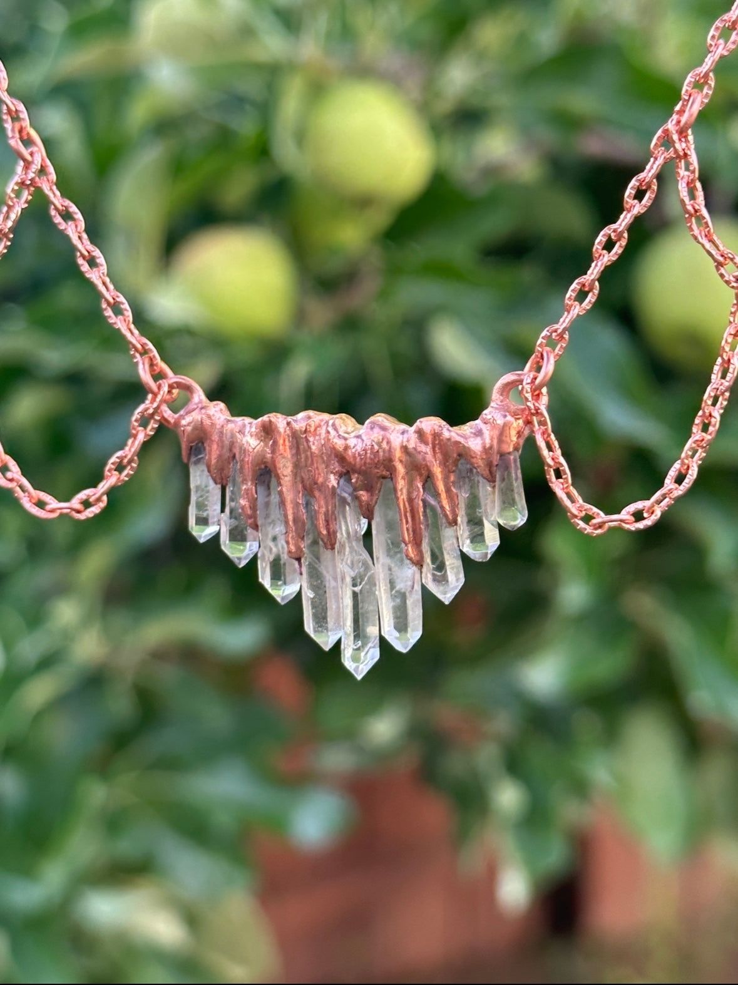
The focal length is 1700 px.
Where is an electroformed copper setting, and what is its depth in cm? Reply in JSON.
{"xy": [351, 456], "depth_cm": 23.6}
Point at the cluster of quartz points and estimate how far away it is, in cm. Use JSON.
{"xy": [349, 568], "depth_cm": 24.2}
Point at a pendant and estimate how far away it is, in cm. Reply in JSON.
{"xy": [348, 495], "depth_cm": 24.1}
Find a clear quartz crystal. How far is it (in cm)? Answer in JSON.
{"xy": [355, 587], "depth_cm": 24.1}
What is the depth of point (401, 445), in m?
0.24
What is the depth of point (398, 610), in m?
0.24
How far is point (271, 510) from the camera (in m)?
0.24
